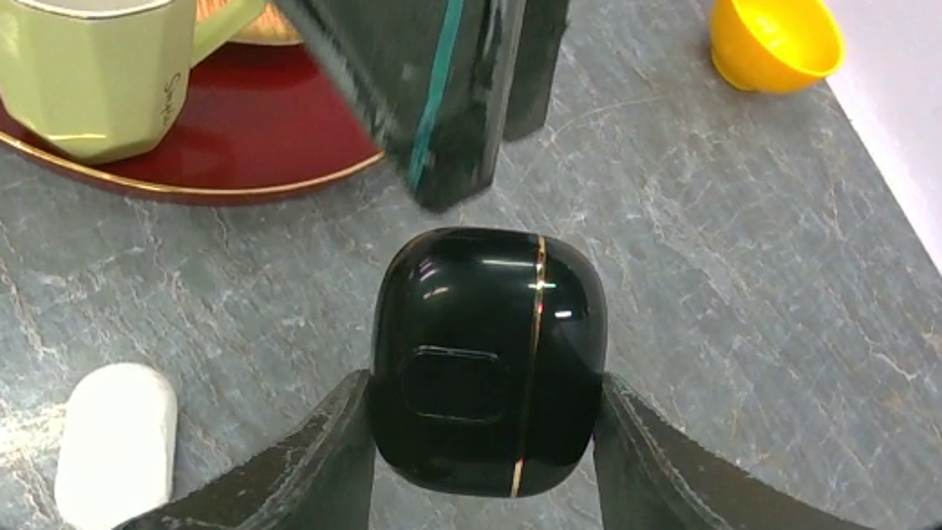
> I'd like to know the width of the black charging case @ 490,315.
1) 2.8 cm 2) 4.2 cm
2)
> Check which of the black charging case @ 490,315 and the red plate @ 266,131 is farther from the camera.
1) the red plate 2) the black charging case
1)
> Give me the direct distance from the red plate @ 266,131 to the black charging case @ 490,315.
1) 28.7 cm 2) 51.8 cm
1)
